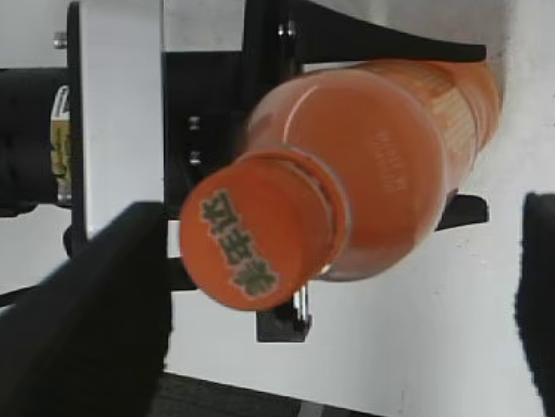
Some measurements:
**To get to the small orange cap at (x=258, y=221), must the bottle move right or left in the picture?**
left

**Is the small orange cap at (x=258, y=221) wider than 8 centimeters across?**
No

